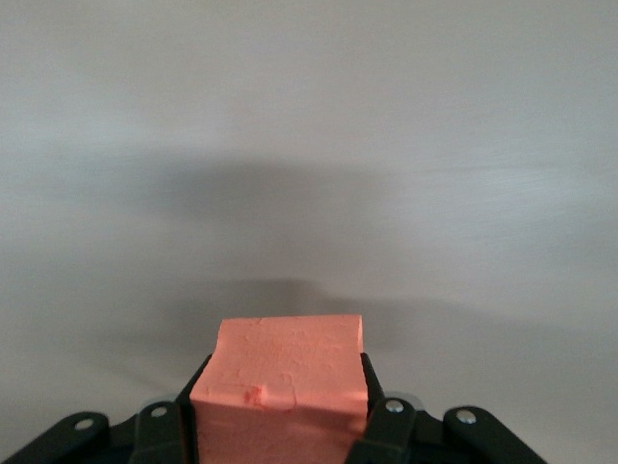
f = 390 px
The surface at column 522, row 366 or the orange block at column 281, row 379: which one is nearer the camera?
orange block at column 281, row 379
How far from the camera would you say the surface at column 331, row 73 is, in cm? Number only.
22.2
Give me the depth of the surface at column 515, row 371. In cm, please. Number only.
22.8
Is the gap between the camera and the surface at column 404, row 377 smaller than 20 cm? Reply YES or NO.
NO
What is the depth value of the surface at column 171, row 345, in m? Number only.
0.254
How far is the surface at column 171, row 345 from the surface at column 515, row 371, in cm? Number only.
21.5
